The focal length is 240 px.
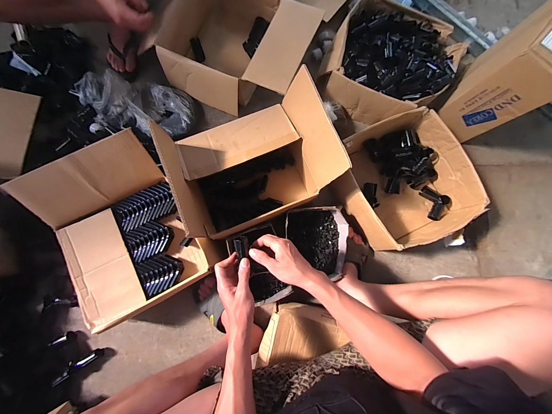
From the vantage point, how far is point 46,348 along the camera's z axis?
0.64 m

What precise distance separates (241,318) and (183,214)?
230 millimetres

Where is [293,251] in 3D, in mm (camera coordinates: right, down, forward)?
(35, 86, 455)

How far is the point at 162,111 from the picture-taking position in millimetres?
785

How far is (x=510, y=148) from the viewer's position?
79.0cm

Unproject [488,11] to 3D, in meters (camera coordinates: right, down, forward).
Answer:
(0.767, -0.707, 0.851)

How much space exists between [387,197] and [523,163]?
1.567 ft

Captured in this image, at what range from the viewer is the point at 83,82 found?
74.3 centimetres

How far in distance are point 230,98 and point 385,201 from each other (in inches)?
22.67

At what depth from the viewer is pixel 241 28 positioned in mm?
835

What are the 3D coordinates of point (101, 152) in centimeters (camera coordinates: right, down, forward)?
(-40.6, -12.6, 54.8)

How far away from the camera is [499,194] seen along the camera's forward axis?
0.76 m

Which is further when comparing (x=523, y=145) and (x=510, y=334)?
(x=523, y=145)

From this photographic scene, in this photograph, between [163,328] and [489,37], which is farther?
[489,37]

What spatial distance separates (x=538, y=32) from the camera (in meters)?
0.51

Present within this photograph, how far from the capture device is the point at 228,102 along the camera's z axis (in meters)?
0.73

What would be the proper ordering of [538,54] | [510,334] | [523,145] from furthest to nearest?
1. [523,145]
2. [538,54]
3. [510,334]

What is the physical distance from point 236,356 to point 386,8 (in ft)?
3.40

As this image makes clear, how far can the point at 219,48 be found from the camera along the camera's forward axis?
81.5 cm

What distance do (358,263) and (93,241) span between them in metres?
0.71

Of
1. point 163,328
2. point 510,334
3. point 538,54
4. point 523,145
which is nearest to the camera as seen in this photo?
point 510,334

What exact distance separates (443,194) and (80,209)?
1024 millimetres

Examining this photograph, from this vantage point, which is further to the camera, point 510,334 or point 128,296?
point 128,296
